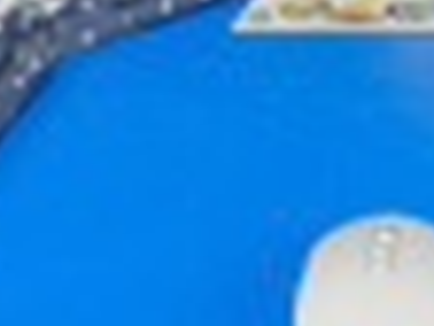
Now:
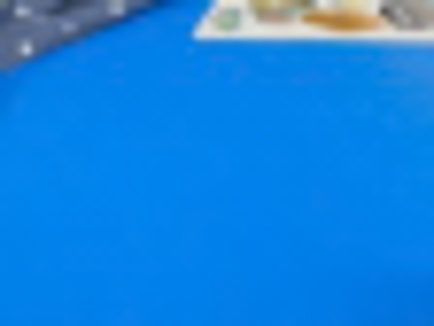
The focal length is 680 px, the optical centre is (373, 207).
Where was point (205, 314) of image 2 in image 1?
[250, 199]
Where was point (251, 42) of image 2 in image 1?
[279, 34]
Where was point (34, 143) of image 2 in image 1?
[101, 102]
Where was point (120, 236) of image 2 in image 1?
[179, 156]
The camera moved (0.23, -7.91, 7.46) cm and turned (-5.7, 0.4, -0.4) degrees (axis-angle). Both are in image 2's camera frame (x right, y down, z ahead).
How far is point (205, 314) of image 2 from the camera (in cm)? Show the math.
In image 1: (250, 199)
Lens distortion: too large to triangulate
Depth by eye ~ 25.7 cm
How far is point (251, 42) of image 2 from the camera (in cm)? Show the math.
In image 1: (279, 34)
Lens distortion: too large to triangulate
Depth by eye ~ 40.5 cm
